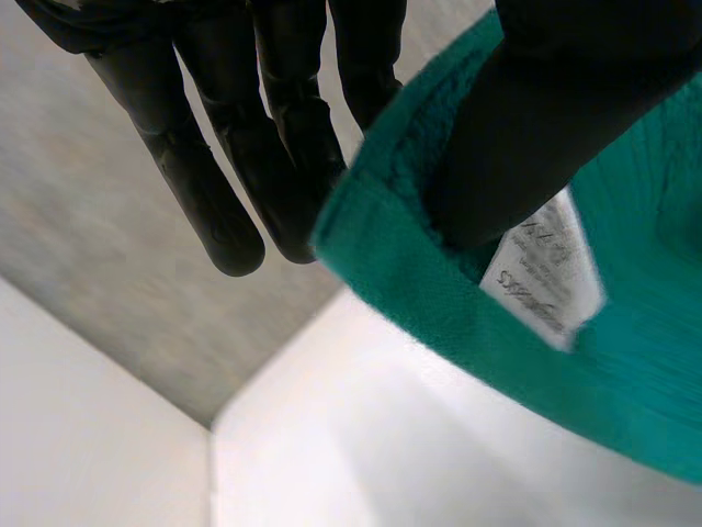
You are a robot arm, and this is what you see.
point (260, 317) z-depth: 688 millimeters
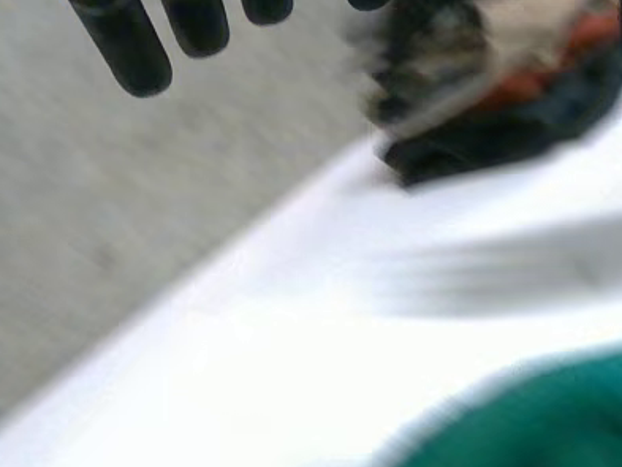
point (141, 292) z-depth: 712 millimeters
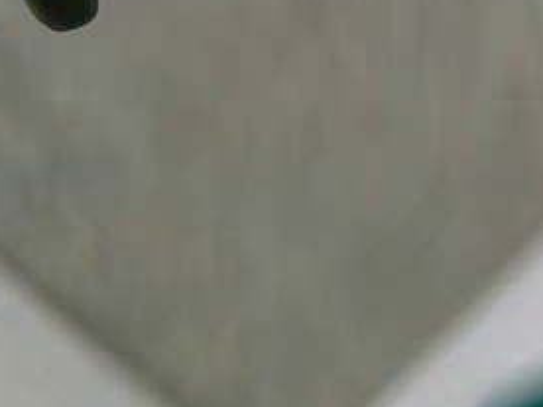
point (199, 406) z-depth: 617 millimeters
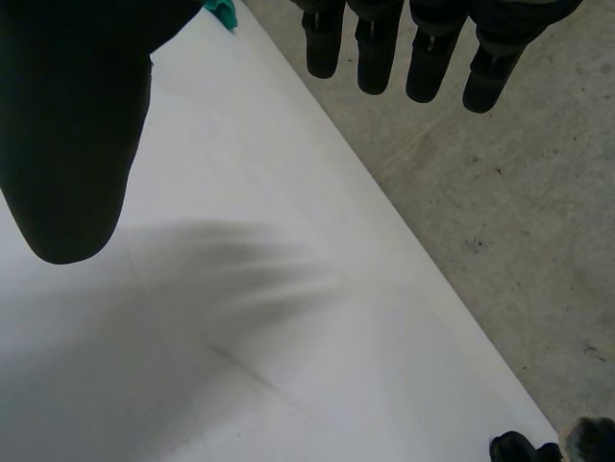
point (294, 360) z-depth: 229 millimeters
